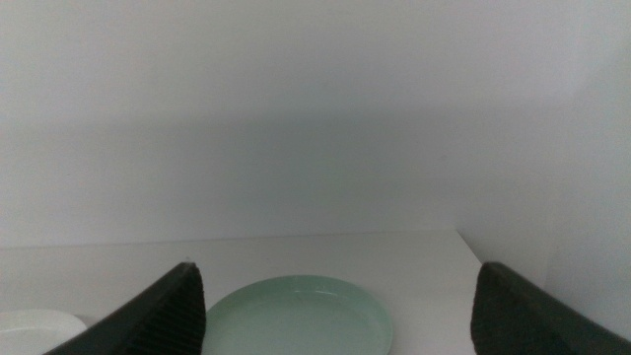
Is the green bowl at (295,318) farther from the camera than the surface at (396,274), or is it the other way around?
The surface at (396,274) lies farther out.
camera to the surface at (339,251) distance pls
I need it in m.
It's roughly 0.623 m from the lens.
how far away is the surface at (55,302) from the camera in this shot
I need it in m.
0.531 m or so.
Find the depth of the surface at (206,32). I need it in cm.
I'd estimate 58.7 cm.
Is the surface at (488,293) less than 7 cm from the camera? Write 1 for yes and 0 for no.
0
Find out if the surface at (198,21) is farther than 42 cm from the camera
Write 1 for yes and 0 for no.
1
